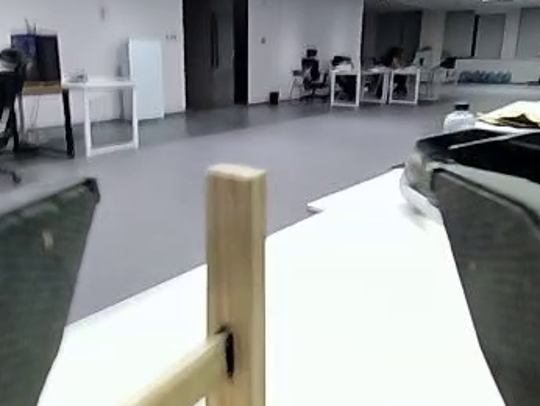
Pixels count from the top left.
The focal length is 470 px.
how much farther pixel (422, 227) is than pixel (28, 341) (centimeters) = 76.4
pixel (220, 361) distance from viewpoint (centimeters) = 21.9
further back: pixel (135, 306) or pixel (528, 319) = pixel (135, 306)
